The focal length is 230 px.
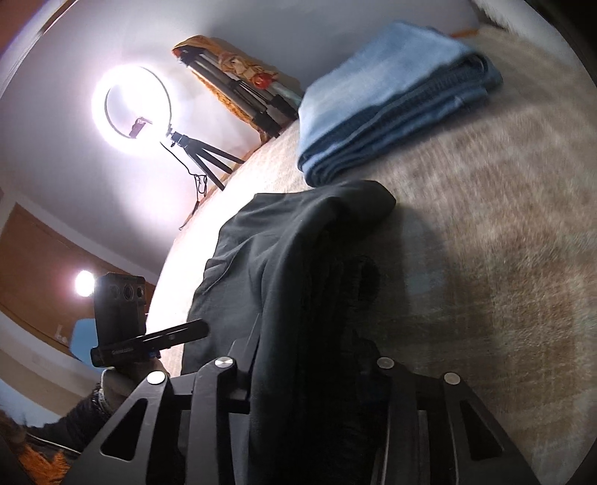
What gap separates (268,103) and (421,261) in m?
0.43

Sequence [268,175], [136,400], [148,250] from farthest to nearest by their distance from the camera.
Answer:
[148,250] → [268,175] → [136,400]

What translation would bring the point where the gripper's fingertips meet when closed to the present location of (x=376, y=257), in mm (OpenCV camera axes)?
(45, -35, 9)

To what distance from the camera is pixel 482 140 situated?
0.11m

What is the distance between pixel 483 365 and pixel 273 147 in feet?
1.44

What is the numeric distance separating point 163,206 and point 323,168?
834 millimetres

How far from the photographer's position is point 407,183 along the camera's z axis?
0.14 meters

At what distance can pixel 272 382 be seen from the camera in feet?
0.23

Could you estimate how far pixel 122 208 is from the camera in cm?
87.0

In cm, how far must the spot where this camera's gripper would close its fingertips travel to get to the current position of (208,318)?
10.0

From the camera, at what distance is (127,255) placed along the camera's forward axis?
149.6 centimetres

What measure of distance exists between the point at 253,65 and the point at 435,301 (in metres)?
0.46

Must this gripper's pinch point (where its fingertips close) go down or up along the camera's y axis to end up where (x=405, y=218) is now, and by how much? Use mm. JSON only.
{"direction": "up", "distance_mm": 60}

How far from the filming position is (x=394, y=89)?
145 millimetres

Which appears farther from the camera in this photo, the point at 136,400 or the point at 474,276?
the point at 474,276

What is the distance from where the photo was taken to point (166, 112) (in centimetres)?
39.5

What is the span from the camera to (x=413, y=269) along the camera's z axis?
11.6 centimetres

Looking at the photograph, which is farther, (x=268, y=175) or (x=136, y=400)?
(x=268, y=175)

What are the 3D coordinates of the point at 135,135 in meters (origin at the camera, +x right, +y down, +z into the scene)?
(-0.450, -0.324, 0.440)

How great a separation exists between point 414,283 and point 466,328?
0.128 ft

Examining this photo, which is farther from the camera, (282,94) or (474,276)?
(282,94)

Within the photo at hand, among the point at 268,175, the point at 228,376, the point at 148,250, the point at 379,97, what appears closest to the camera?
the point at 228,376

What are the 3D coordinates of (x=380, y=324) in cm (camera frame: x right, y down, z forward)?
(4.3, 3.7, 11.6)

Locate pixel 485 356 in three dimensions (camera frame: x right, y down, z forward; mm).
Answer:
(79, 44, 68)

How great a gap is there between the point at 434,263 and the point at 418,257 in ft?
0.04

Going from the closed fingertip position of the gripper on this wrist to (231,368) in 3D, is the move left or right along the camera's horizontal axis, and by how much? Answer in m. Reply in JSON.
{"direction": "left", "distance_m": 0.026}

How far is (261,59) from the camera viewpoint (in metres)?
0.33
